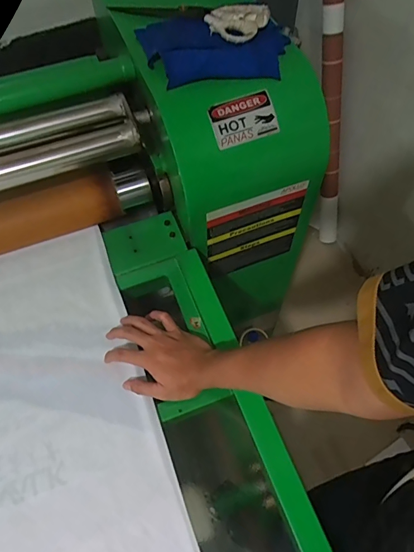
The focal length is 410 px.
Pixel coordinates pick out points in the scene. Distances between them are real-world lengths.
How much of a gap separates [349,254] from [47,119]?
1.318 m

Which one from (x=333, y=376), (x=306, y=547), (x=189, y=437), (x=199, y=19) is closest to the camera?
(x=333, y=376)

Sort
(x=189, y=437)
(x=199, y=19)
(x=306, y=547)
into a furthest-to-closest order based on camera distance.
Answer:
(x=189, y=437), (x=199, y=19), (x=306, y=547)

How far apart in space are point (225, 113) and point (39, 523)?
0.652m

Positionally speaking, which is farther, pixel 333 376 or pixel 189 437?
pixel 189 437

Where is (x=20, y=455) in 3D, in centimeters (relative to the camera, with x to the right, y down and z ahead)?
(-27.5, 26.5, 60.7)

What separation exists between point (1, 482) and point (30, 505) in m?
0.056

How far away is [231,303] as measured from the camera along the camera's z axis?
49.20 inches

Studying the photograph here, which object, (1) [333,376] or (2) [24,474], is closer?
(1) [333,376]

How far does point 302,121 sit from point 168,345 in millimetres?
440

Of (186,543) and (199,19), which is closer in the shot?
(186,543)

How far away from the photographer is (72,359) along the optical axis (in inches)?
26.56

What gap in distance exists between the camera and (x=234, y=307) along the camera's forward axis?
4.130 ft

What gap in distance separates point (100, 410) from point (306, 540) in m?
0.342

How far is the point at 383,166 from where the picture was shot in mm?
1258

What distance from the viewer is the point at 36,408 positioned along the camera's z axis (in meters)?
0.636

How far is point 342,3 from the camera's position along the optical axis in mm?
1078

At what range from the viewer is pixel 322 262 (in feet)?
5.882

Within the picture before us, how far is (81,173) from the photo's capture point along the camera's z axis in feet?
2.329

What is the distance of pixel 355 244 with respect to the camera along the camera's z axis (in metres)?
1.632

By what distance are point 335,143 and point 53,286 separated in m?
1.063

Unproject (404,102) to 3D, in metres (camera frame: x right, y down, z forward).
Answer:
(0.562, -0.494, 1.170)

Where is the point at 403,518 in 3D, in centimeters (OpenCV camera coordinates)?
(16.7, 20.7, 35.2)
